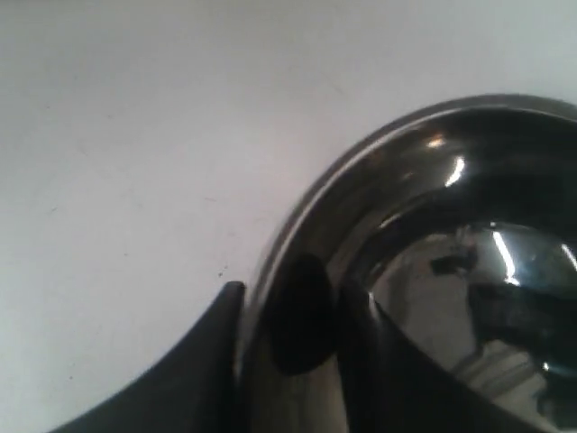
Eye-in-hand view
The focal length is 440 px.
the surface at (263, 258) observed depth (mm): 137
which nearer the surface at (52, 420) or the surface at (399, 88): surface at (52, 420)
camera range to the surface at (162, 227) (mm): 133
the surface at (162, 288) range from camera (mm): 131
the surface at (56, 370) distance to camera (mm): 123
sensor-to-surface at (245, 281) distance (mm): 136
